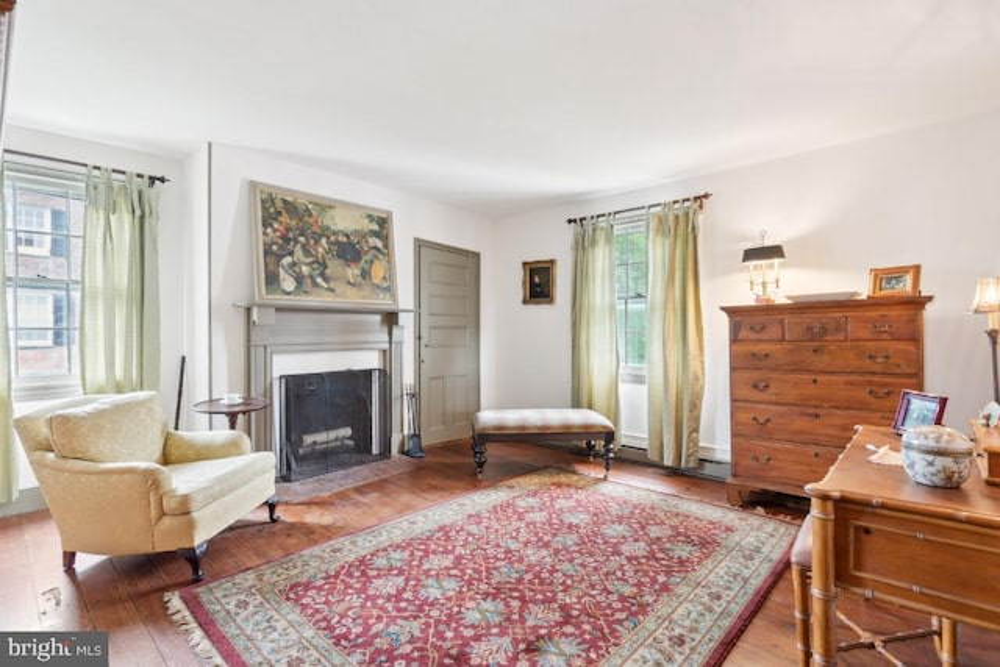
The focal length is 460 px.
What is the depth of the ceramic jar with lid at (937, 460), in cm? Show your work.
Edge pixels: (901, 457), (973, 457)
Physical size ~ 18.6 cm
Apparent size = 973 - 901 = 72 px
Distance from the camera = focal length * physical size / apparent size = 460 * 18.6 / 72 = 118.8 cm
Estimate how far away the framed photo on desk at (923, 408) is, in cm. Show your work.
Edge pixels: (896, 411), (945, 411)
Physical size ~ 18.7 cm
Apparent size = 945 - 896 = 49 px
Distance from the camera = focal length * physical size / apparent size = 460 * 18.7 / 49 = 175.6 cm
